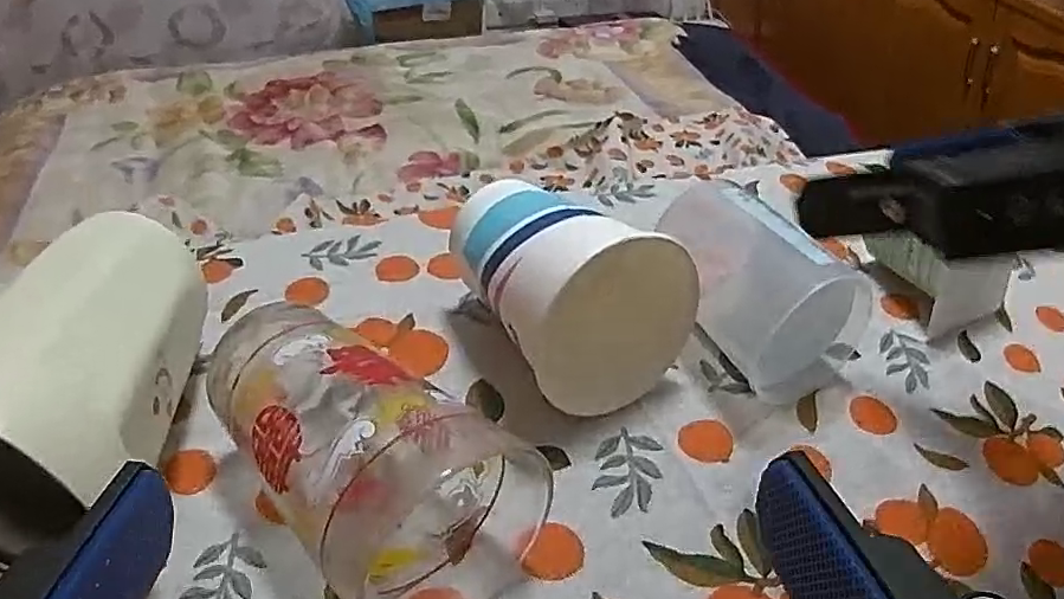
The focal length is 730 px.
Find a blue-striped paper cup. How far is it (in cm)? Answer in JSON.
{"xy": [595, 301], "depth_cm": 23.3}
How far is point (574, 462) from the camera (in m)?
0.243
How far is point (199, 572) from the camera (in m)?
0.207
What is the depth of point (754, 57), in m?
1.313
